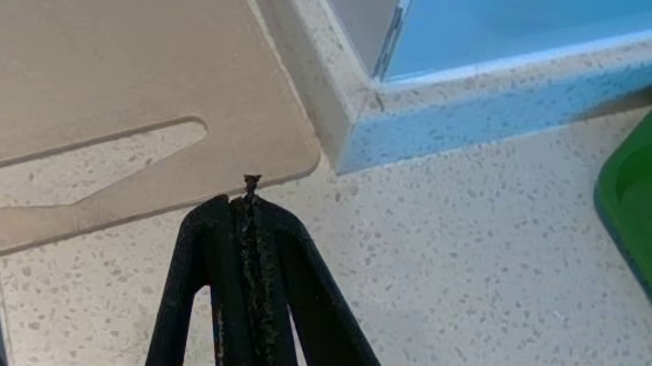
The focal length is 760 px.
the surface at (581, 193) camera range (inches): 17.0
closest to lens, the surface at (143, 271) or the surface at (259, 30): surface at (143, 271)
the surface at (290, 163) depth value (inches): 15.6
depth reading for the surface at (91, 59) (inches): 16.1
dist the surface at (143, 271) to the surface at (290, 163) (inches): 3.8
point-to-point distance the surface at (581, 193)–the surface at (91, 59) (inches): 10.7
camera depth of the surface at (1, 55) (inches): 15.7
